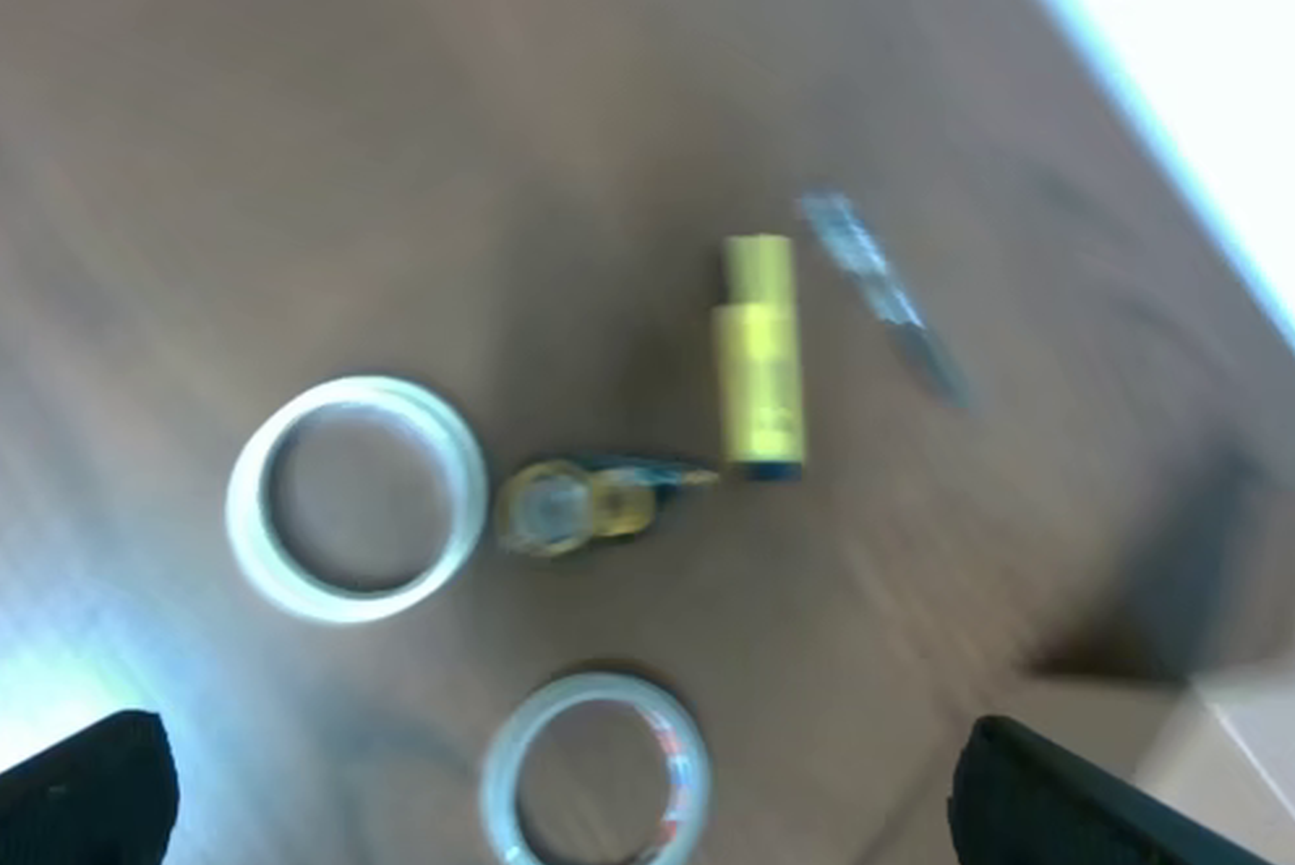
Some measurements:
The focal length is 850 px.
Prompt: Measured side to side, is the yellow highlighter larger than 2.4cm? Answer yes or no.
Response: Yes.

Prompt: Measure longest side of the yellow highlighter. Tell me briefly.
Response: Looks like 11.6cm.

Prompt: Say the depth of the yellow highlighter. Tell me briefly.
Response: Depth: 39.6cm.

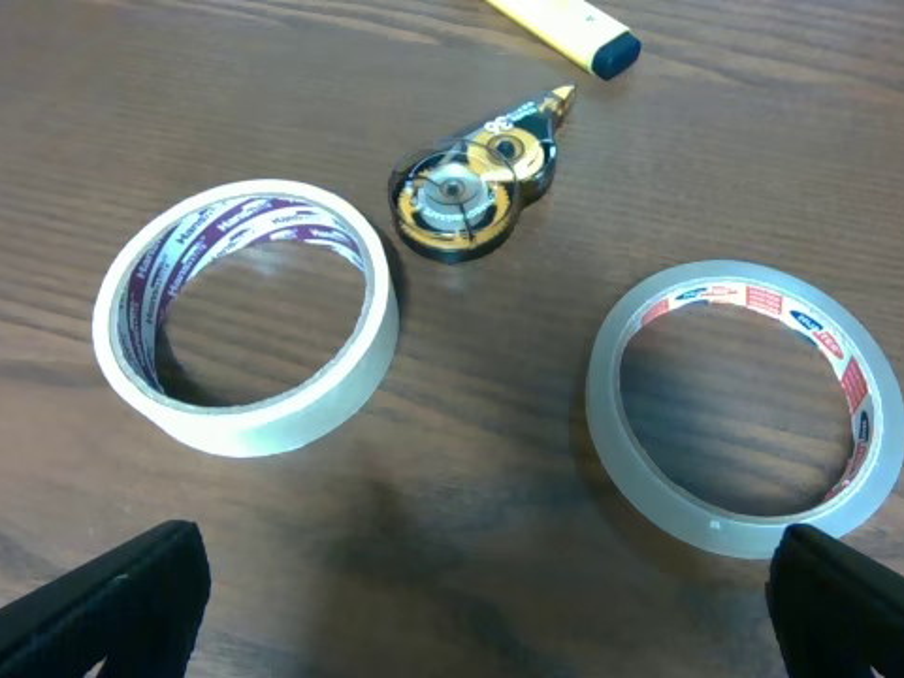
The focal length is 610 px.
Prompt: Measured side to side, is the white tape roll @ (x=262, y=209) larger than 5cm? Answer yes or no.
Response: Yes.

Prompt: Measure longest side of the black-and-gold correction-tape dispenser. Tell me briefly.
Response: Looks like 6.8cm.

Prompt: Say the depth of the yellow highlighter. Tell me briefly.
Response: Depth: 26.1cm.

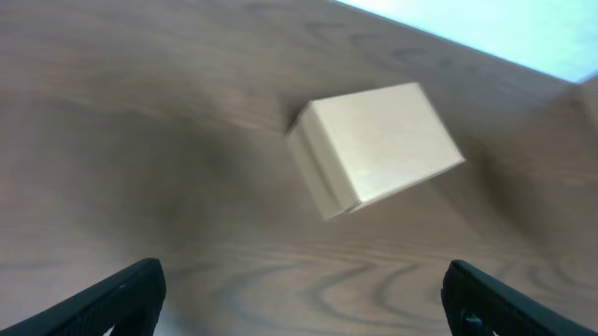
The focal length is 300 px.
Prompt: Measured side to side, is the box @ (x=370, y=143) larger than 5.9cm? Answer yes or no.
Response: Yes.

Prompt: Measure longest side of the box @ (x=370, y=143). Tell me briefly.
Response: Looks like 20.7cm.

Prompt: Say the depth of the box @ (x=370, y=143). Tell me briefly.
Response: Depth: 36.9cm.

